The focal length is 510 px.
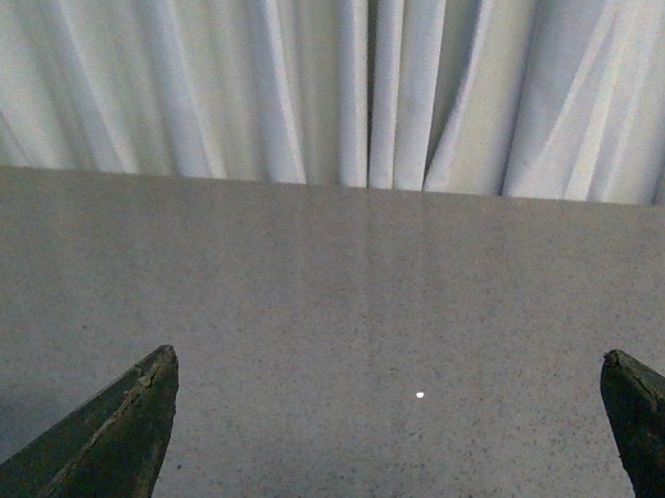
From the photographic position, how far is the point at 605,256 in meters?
0.513

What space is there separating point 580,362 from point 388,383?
0.498ft

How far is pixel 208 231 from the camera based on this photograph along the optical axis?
589 millimetres

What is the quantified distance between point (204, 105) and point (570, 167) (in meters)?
0.458

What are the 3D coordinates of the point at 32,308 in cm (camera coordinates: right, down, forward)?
(-27.7, 5.5, 47.8)

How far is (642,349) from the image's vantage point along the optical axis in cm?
39.8

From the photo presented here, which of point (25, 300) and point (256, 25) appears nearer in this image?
point (25, 300)

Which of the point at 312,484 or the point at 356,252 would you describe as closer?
the point at 312,484

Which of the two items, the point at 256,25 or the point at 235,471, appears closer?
the point at 235,471

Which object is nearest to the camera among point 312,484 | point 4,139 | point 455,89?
point 312,484

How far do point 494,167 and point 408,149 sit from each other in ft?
0.368

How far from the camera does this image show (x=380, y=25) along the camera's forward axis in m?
0.549

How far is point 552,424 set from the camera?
0.342m

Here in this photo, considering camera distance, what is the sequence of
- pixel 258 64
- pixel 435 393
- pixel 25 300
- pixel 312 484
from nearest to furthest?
pixel 312 484 < pixel 435 393 < pixel 25 300 < pixel 258 64

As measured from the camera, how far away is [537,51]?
528mm

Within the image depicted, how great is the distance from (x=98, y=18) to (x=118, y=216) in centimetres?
25.1

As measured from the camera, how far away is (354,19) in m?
0.552

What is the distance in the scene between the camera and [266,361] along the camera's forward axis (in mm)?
405

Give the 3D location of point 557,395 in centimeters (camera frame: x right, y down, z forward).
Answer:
(16.3, 10.6, 36.3)

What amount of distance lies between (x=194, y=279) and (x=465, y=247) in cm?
28.0

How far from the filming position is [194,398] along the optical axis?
0.376 metres

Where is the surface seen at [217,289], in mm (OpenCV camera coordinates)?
(-109, 38, 492)

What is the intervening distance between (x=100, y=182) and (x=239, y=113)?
219 millimetres
